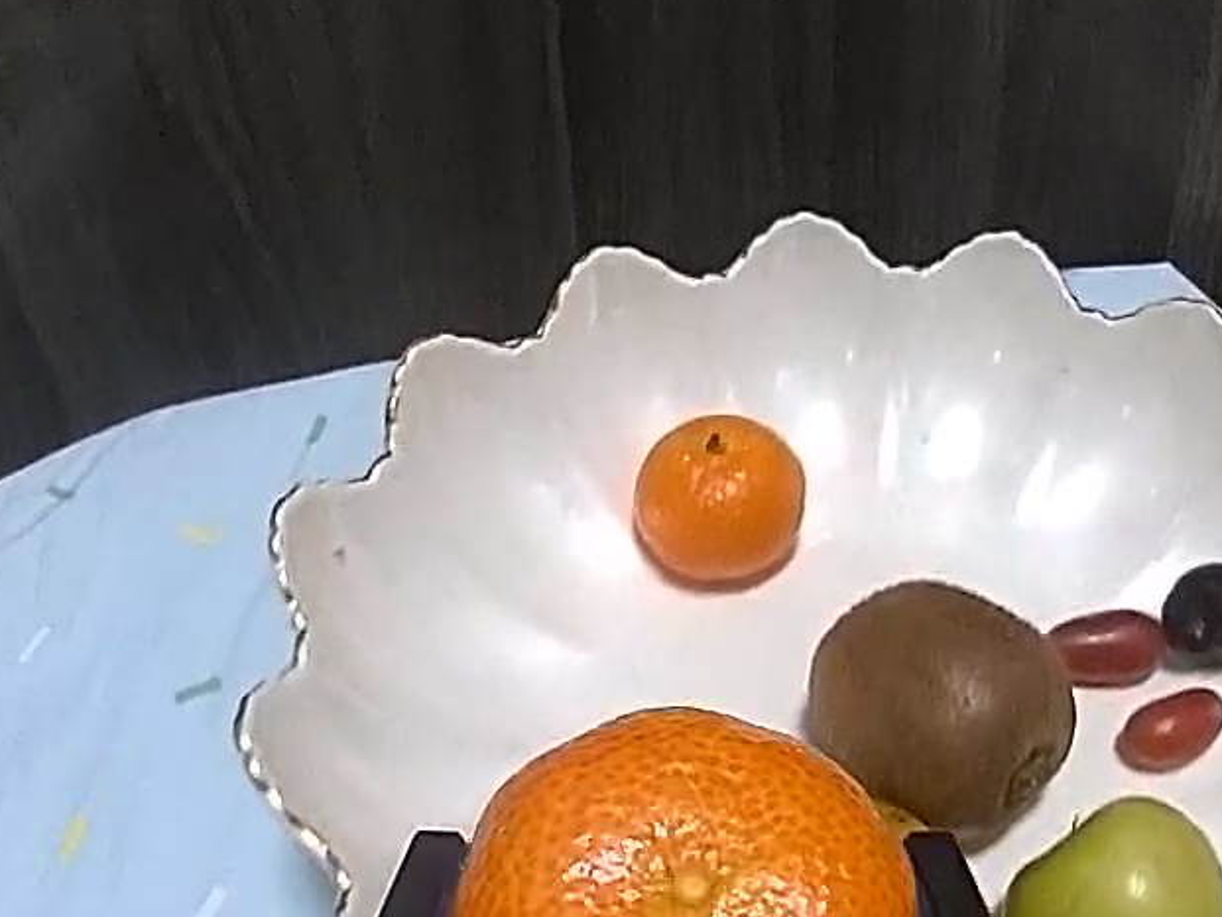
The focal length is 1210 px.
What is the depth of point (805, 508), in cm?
35.2
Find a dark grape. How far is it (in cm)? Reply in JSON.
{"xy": [1213, 612], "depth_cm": 28.8}
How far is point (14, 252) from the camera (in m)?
0.431
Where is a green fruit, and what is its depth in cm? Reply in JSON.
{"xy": [1120, 912], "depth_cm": 21.7}
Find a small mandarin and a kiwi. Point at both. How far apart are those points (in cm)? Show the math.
Small mandarin: at (721, 498), depth ≈ 31.9 cm
Kiwi: at (943, 705), depth ≈ 25.0 cm
Difference in the image plane ≈ 6.4 cm
Depth difference = 31.9 - 25.0 = 6.9 cm
Distance = √(difference in the image plane² + depth difference²) = √(6.4² + 6.9²) = 9.4 cm
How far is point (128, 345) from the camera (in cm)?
50.0
